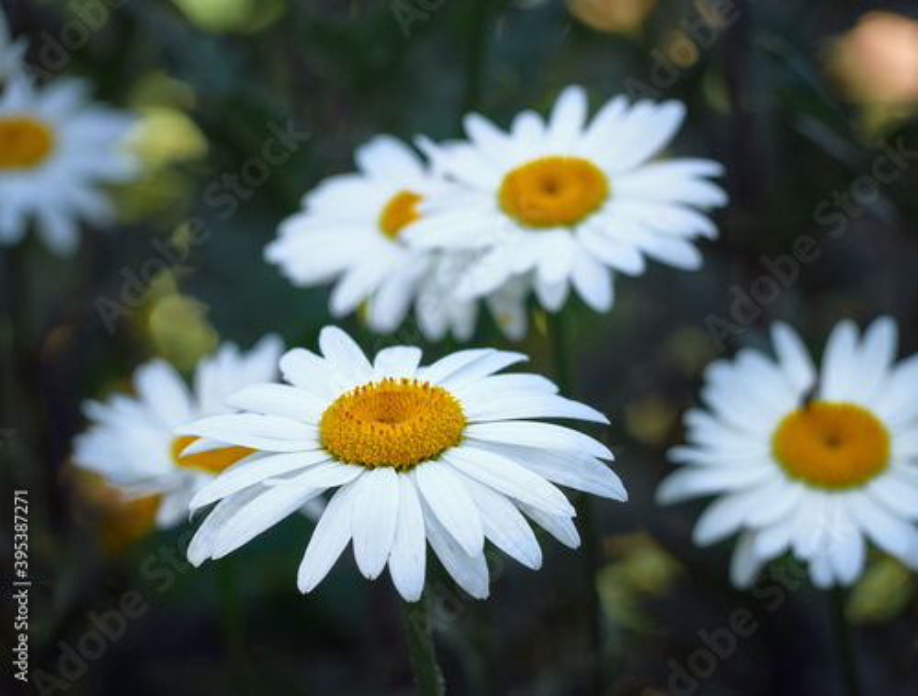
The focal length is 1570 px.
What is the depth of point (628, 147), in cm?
33.5
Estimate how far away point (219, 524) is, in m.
0.249
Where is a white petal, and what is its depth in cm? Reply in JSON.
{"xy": [564, 469], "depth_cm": 25.3}
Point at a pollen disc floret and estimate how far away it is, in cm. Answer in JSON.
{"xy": [391, 425], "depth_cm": 24.8}
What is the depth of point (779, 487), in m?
0.316
